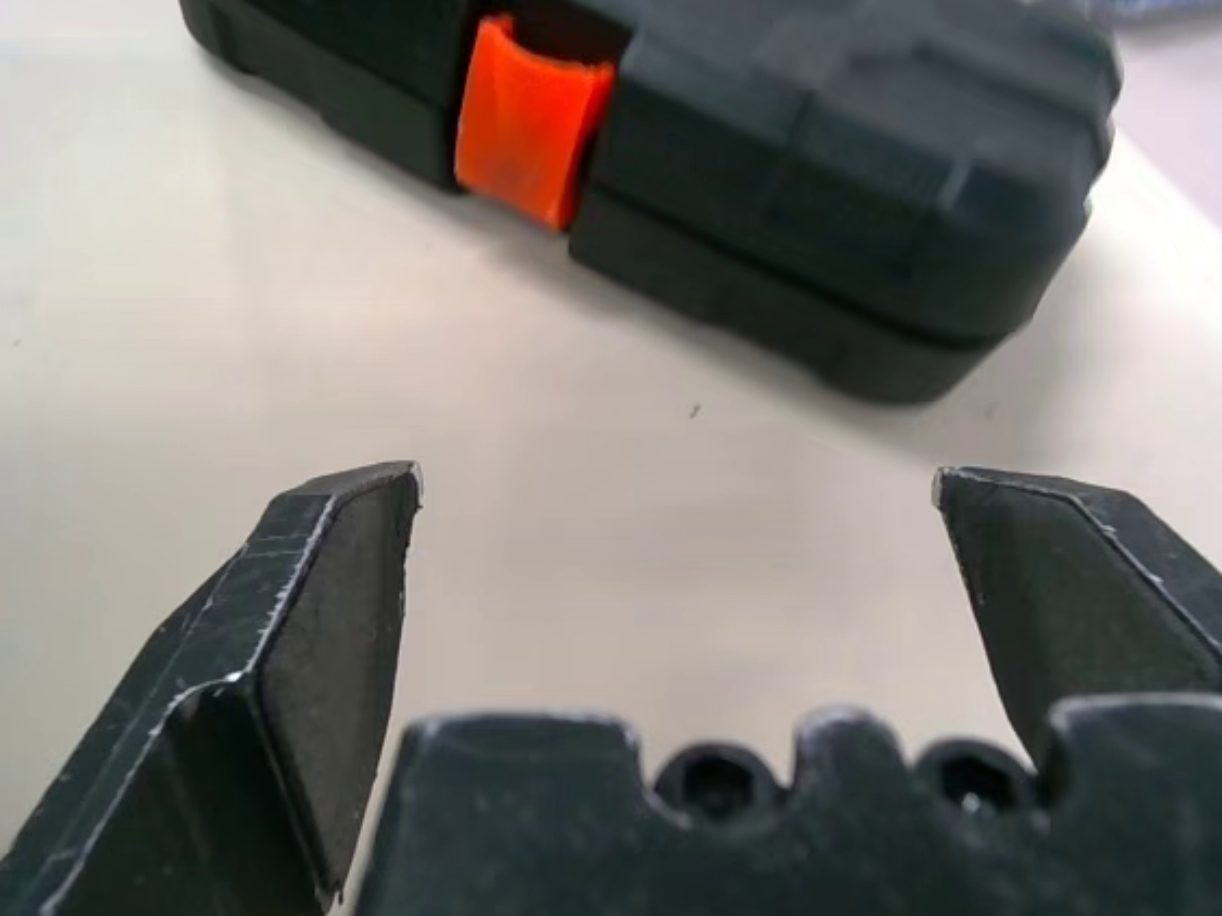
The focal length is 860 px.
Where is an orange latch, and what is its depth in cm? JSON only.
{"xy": [535, 107], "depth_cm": 17.9}
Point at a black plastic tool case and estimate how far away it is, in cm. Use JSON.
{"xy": [847, 155], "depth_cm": 16.8}
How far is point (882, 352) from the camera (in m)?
0.19
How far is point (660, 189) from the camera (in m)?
0.18
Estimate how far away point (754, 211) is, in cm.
17.9
